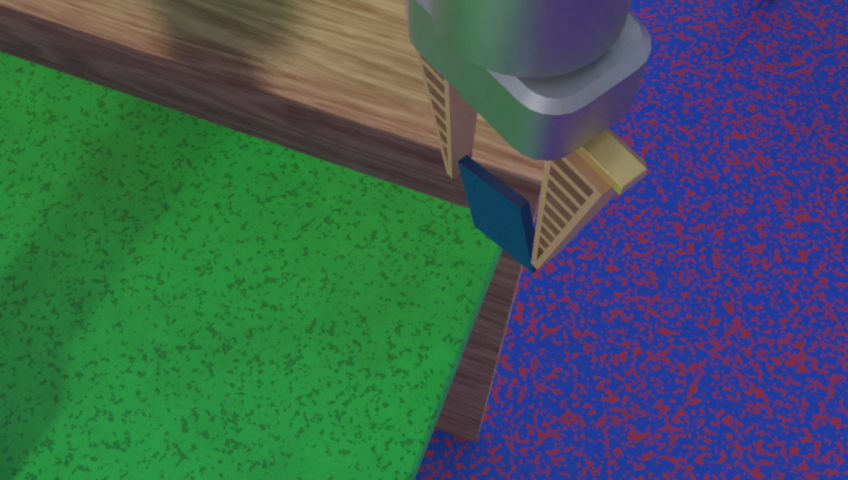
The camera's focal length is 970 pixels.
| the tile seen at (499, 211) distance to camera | 19 in |
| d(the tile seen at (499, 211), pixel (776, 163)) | 41 in |
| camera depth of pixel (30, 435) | 22 in |
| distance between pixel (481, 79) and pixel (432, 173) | 14 in |
